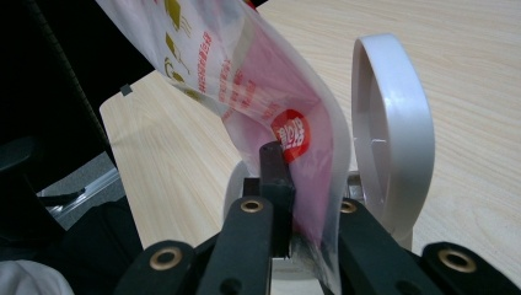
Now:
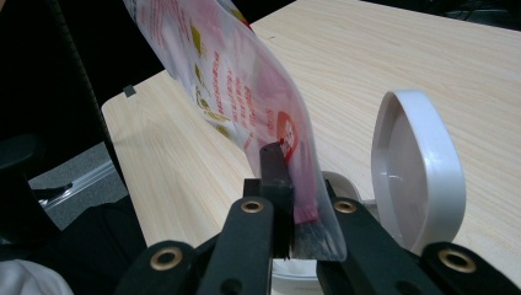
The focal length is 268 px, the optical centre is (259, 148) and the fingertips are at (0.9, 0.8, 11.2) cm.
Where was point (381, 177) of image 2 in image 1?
[364, 144]
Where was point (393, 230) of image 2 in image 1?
[376, 198]
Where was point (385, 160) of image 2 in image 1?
[367, 125]
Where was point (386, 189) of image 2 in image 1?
[370, 157]
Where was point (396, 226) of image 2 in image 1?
[379, 193]
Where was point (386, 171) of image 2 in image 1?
[369, 137]
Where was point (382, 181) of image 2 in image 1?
[366, 149]
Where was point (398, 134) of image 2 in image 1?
[375, 93]
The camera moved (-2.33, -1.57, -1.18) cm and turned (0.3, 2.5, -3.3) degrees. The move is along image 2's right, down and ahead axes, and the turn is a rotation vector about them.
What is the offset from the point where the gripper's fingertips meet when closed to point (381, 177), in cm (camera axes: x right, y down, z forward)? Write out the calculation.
Match in image 1: (364, 144)
Lens distortion: small
Without the rotation = (364, 144) rotated by (-0.3, -2.5, 3.3) degrees = (351, 151)
Shift in x = 351 - 381 = -30 px
Pixels from centre = 351 - 259 = 92 px
Depth = (focal length × move right - pixels from centre × move ahead) / shift = (268 × (-2.33) - 92 × (-1.18)) / (-30) = (-624.44 - (-108.56)) / (-30) = -515.88 / (-30) = 17.2 cm
Right of the camera = (x - centre x) × depth / focal length = (381 - 259) × 17.2 / 268 = 7.8 cm
Down from the camera = (y - centre y) × depth / focal length = (177 - 148) × 17.2 / 268 = 1.9 cm
From the fingertips = (right, down, depth) - fingertips = (7.8, 1.9, 17.2) - (0.9, 0.8, 11.2) = (6.9, 1.1, 6.0) cm
Would the fingertips close on that exact spot? no
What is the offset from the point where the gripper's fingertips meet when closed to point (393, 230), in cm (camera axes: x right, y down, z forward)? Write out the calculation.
Match in image 1: (376, 198)
Lens distortion: small
Without the rotation = (376, 198) rotated by (-0.3, -2.5, 3.3) degrees = (359, 205)
Shift in x = 359 - 393 = -34 px
Pixels from centre = 359 - 259 = 100 px
Depth = (focal length × move right - pixels from centre × move ahead) / shift = (268 × (-2.33) - 100 × (-1.18)) / (-34) = (-624.44 - (-118)) / (-34) = -506.44 / (-34) = 14.9 cm
Right of the camera ≈ 7.6 cm
Down from the camera ≈ 4.6 cm
From the fingertips = (right, down, depth) - fingertips = (7.6, 4.6, 14.9) - (0.9, 0.8, 11.2) = (6.7, 3.8, 3.7) cm
Would the fingertips close on that exact spot? no
